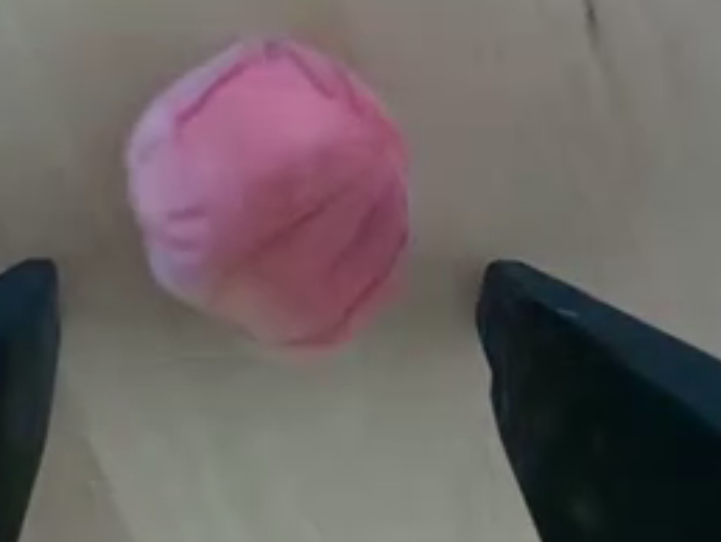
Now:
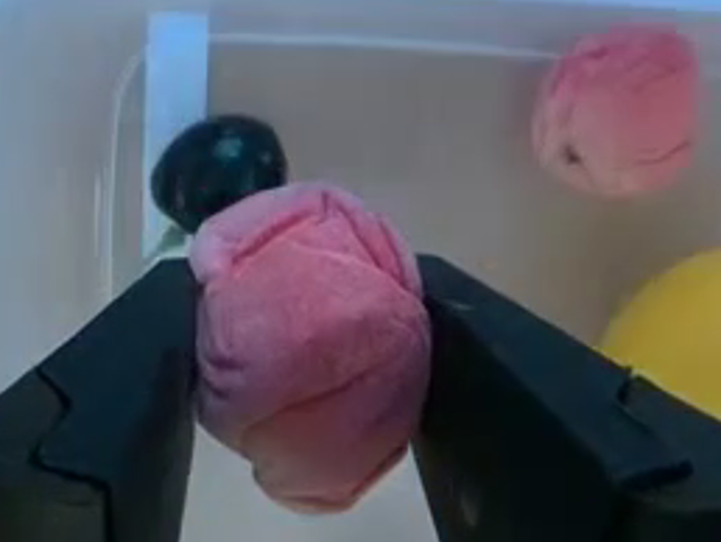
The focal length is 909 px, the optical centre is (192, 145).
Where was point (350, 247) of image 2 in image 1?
moved
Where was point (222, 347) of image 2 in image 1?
moved
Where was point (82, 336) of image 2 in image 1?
on the gripper
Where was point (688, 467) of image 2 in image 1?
on the gripper
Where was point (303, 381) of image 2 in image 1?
moved
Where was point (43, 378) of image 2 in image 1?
on the gripper
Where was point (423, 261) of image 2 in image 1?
on the gripper
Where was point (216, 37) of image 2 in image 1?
out of view
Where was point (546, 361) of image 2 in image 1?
on the gripper
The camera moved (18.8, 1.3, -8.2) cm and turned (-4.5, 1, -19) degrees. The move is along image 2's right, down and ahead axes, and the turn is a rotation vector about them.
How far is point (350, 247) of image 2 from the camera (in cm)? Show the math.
Match in image 1: it moved, so can't triangulate
Depth ≈ 9.2 cm
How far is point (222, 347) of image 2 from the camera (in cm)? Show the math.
Match in image 1: it moved, so can't triangulate
Depth ≈ 8.9 cm
